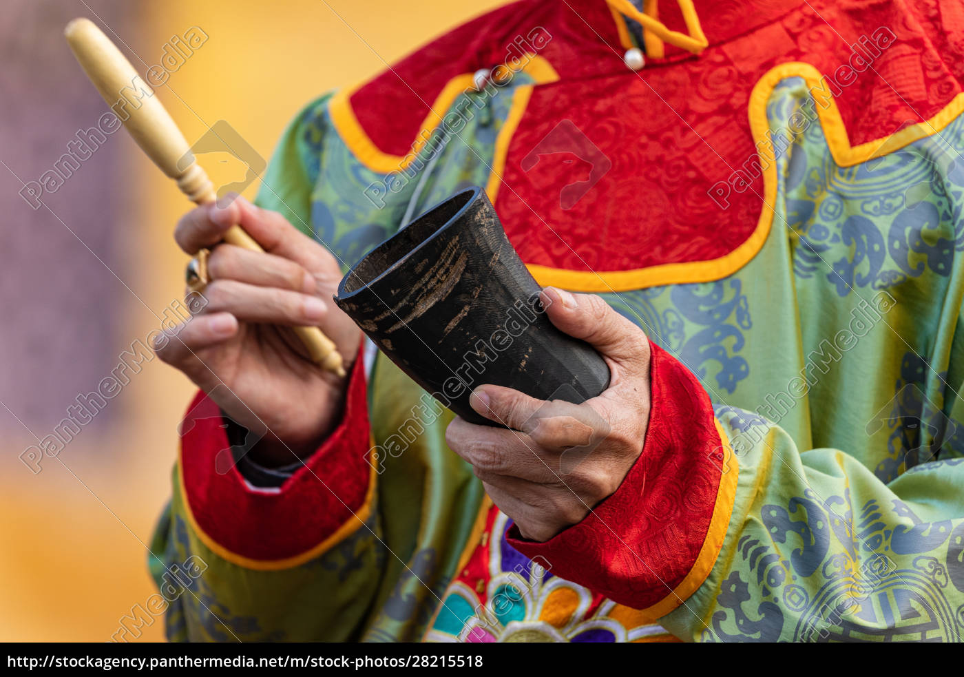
How long is the wooden drumstick near x=168, y=144 physically? Measure in cm.

About 20.3 cm

